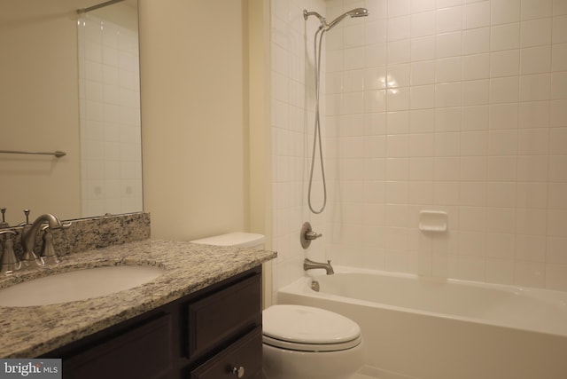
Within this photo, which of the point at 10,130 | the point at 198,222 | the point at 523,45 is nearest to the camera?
the point at 10,130

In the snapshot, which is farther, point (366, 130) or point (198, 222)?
point (366, 130)

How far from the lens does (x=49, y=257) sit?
101cm

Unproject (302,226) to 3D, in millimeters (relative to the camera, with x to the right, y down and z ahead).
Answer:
(127, 248, 2432)

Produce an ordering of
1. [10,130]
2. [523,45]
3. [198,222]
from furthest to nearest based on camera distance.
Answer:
[523,45] > [198,222] > [10,130]

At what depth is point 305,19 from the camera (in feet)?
7.91

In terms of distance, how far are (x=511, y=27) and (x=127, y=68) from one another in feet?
7.26

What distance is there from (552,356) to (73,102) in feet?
7.16

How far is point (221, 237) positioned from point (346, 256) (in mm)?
1327

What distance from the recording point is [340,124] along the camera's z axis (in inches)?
108

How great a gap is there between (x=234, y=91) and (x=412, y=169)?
4.40ft

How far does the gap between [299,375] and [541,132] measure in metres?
1.95

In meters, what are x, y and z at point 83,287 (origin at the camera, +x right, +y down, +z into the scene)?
(-0.55, 0.27, 1.01)

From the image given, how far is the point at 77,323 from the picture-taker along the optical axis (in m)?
0.61

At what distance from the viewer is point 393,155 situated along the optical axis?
256 centimetres

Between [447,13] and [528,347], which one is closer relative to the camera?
[528,347]

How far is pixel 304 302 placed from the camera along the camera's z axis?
211 cm

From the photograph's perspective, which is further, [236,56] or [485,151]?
[485,151]

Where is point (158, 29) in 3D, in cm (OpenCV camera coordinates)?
(-50, -64, 146)

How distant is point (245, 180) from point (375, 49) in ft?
4.62

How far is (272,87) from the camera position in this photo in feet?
6.74

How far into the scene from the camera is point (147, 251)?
1.18 meters

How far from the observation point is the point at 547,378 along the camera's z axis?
165cm
